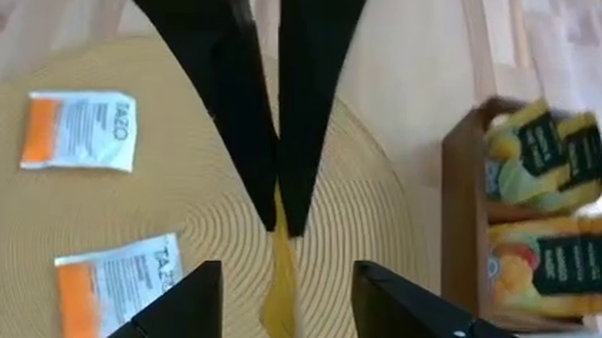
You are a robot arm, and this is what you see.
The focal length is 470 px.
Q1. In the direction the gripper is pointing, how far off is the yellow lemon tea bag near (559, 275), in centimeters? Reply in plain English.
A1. Close to 16.9 cm.

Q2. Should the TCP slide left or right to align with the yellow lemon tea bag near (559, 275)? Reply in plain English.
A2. It's right for the yellow lemon tea bag near (559, 275).

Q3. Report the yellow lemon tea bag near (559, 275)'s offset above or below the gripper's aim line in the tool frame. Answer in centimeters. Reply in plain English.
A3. The up/down offset of the yellow lemon tea bag near (559, 275) from the tool axis, in the gripper's frame, is 9.0 cm down.

